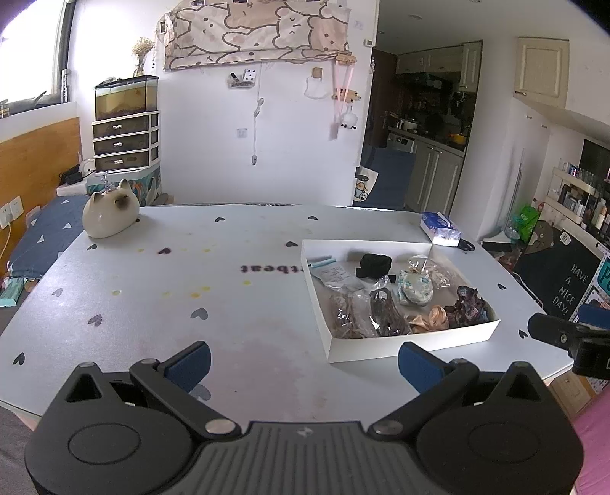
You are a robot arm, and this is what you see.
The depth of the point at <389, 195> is 178.1 cm.
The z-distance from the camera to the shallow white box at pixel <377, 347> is 38.0 cm.
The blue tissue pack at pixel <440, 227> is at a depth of 71.6 cm.
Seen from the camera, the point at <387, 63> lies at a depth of 282.2 cm.
